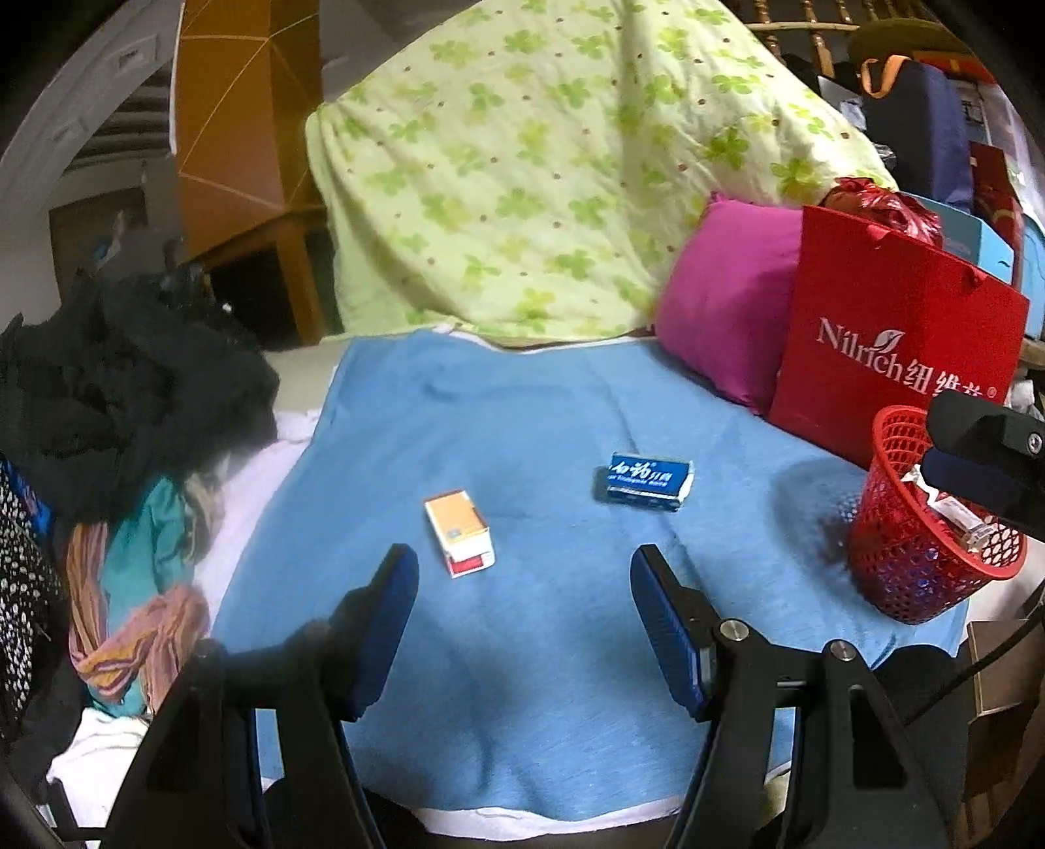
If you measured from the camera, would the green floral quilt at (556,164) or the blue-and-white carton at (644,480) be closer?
the blue-and-white carton
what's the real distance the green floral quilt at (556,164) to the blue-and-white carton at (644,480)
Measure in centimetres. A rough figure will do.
about 94 centimetres
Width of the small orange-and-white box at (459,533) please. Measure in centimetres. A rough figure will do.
about 5 centimetres
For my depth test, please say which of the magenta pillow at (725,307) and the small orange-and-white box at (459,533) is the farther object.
the magenta pillow
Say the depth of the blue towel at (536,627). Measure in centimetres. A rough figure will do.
about 32 centimetres
